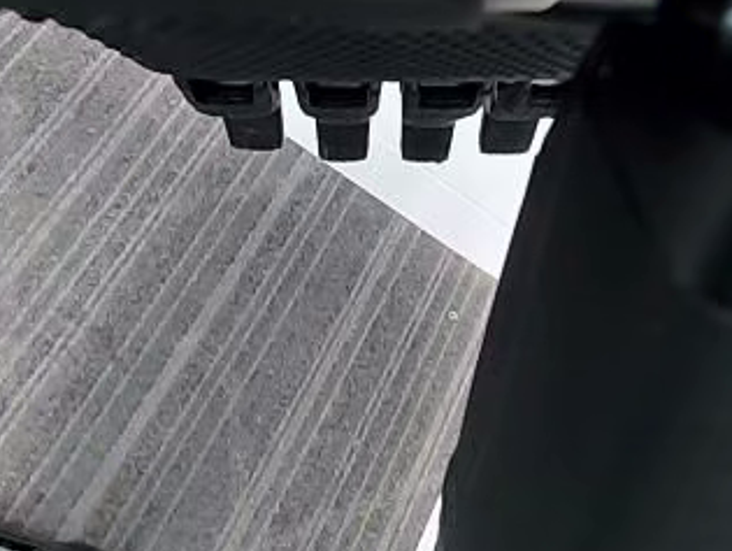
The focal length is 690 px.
Q: Of the surface at (191, 521) and the surface at (607, 549), which has the smaller depth?
A: the surface at (607, 549)
Q: Estimate the distance between the camera and the surface at (184, 482). Use centimetres.
A: approx. 58.9 cm
Q: Distance between the surface at (168, 159) and the surface at (607, 549) please
Use centimetres.
A: approx. 64.8 cm
Q: I need the actual distance from the surface at (184, 482) to the surface at (191, 521), not the on-screen one. Use centimetres.
A: approx. 3.2 cm
Q: What is the distance between the camera and the surface at (428, 473) in centimetres?
A: approx. 67.0 cm
Q: how far between the surface at (94, 394) and the surface at (256, 277)
Use centimetres.
A: approx. 17.2 cm
Q: Is the surface at (168, 159) more distant from the camera than 85 cm? Yes or no?
A: no
